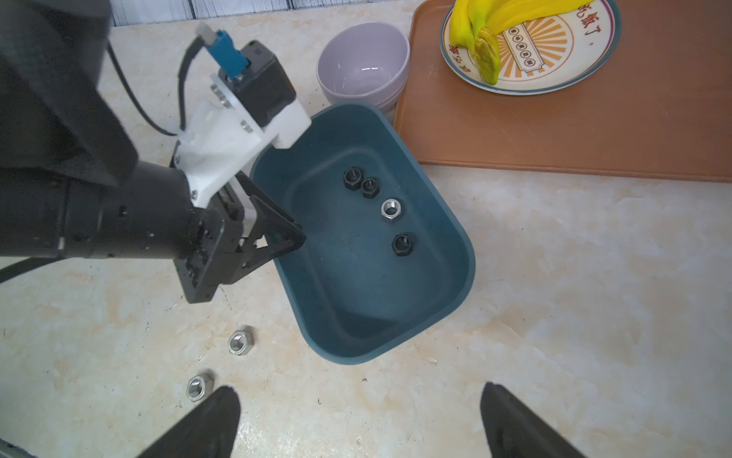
- An instruction says 'move ___ from the black nut at x=354, y=174 to reach the silver nut at x=242, y=339' in the camera's view. Which word would make it wrong, left or right?
- Right.
- Suppose the silver nut at x=242, y=339 is dragged straight away from the black nut at x=354, y=174. Which way does it move in the camera's view, right or left?
- Left.
